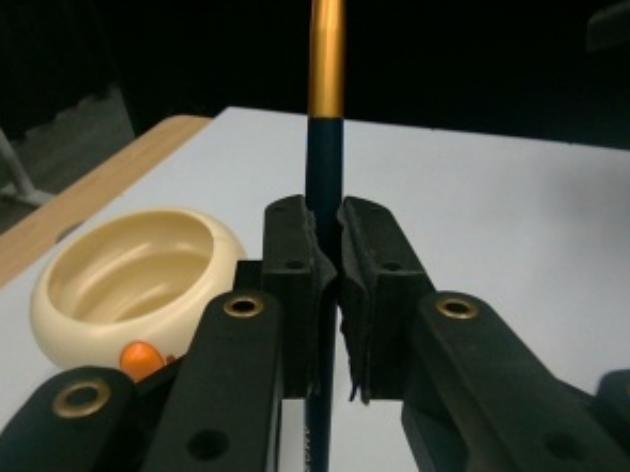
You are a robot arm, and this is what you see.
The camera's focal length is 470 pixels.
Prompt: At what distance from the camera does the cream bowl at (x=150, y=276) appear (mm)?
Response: roughly 266 millimeters

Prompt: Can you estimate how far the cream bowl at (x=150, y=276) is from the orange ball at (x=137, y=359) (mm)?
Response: roughly 91 millimeters

